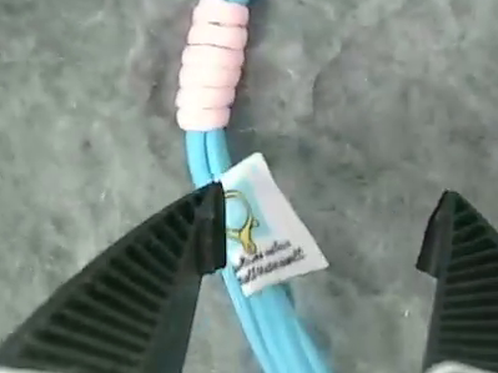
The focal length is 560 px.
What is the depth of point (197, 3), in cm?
15.0
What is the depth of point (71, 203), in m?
0.158
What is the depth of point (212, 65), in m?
0.145
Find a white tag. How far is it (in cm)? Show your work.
Location: (271, 250)
Edge pixels: (225, 173), (287, 280)
Size in the image = √((287 − 225)² + (280 − 173)²) = 124 px
Actual size ≈ 3.0 cm
Depth = focal length × actual size / size in the image = 560 × 3.0 / 124 = 13.5 cm
